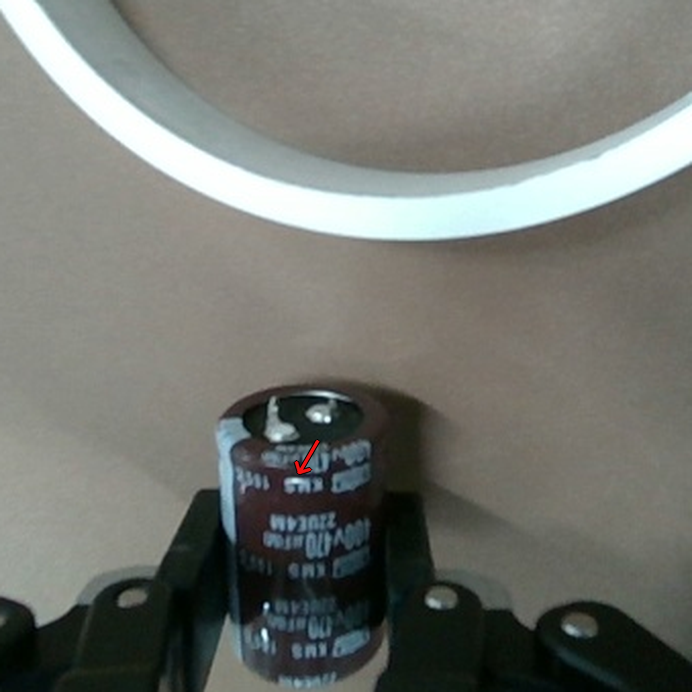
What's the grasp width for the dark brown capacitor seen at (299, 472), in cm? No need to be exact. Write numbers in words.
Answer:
Three centimetres
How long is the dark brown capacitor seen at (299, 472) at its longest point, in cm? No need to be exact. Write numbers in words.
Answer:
Five centimetres
